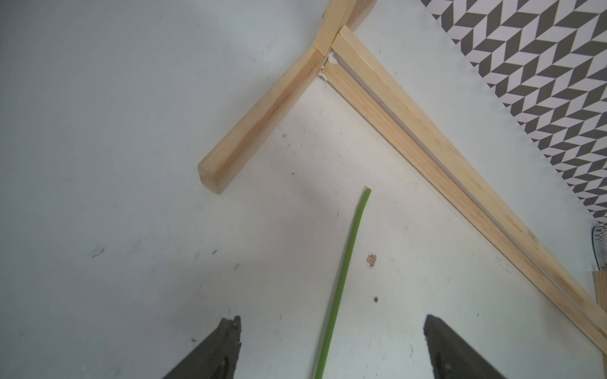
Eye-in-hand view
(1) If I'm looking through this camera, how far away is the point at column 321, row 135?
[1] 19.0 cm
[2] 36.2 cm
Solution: 1
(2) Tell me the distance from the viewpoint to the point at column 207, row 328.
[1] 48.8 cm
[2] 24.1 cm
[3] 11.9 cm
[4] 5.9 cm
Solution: 3
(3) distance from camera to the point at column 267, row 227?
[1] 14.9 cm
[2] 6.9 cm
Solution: 1
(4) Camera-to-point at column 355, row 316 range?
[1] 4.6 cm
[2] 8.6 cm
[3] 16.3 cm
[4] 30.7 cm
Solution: 3
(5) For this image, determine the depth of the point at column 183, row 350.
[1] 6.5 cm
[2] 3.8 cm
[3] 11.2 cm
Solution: 3
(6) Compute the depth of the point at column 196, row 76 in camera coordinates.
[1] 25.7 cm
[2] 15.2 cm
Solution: 2
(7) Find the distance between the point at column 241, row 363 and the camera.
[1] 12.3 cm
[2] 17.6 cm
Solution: 1
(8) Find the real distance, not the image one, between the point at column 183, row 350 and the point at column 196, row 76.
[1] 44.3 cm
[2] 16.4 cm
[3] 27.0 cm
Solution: 2
